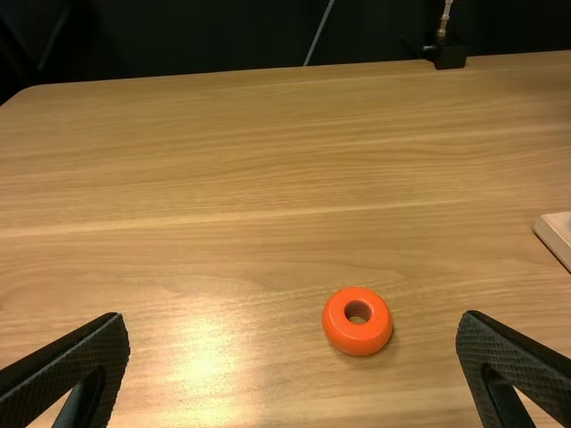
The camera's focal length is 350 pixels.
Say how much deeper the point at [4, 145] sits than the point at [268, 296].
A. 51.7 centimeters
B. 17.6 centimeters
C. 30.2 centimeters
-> B.
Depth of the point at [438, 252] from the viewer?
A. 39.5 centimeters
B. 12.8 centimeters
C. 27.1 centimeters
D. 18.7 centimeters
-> C.
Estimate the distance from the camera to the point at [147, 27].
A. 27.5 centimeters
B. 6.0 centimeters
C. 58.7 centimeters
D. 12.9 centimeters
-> C.
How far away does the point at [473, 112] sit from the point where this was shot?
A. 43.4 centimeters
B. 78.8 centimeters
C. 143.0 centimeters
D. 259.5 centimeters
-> A.
